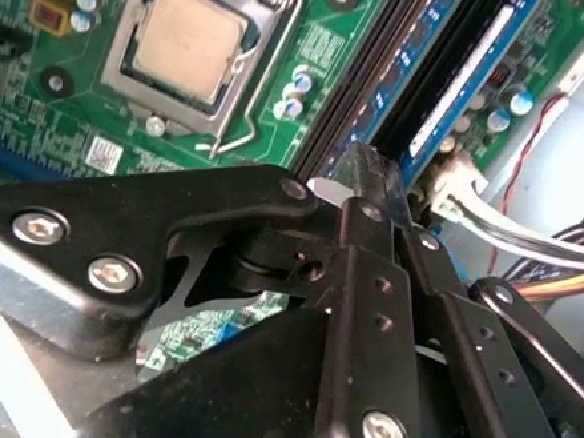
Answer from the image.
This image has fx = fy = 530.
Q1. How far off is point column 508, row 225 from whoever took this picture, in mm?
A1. Estimated at 168 mm.

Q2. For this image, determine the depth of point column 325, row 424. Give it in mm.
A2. That's 67 mm.

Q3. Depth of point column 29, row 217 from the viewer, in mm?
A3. Around 79 mm.

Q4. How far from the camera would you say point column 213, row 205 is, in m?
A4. The depth is 0.101 m.

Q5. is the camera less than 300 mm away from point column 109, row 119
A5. Yes.

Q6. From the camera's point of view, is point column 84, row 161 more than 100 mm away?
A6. Yes.

